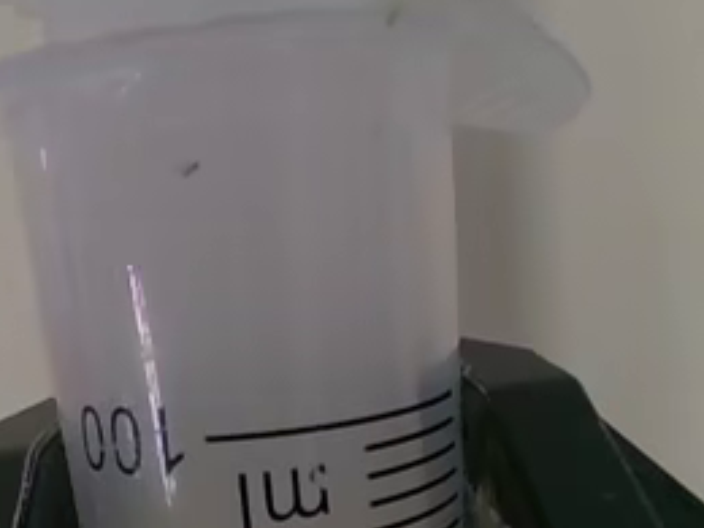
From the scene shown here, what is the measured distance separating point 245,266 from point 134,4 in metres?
0.019

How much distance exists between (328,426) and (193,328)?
0.038 ft

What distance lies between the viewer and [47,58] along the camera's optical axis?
0.239 ft

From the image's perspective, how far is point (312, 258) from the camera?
0.074 metres

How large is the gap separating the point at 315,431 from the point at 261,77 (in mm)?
24

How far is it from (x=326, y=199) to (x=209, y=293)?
10 mm

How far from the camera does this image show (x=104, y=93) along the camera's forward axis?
7.2cm

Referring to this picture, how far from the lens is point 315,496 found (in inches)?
2.89

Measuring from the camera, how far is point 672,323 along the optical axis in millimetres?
137

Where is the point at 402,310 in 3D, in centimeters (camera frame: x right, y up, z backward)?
(0.3, -0.3, -7.7)

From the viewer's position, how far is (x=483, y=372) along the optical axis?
0.086 meters

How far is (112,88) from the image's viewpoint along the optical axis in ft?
0.236

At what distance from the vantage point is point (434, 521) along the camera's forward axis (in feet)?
0.257

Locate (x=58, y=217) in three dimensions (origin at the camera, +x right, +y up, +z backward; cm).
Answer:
(-2.1, 0.3, -7.4)

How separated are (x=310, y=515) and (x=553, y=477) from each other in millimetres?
16

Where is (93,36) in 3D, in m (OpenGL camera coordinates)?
(-0.018, 0.016, -0.072)

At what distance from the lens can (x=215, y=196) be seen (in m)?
0.073
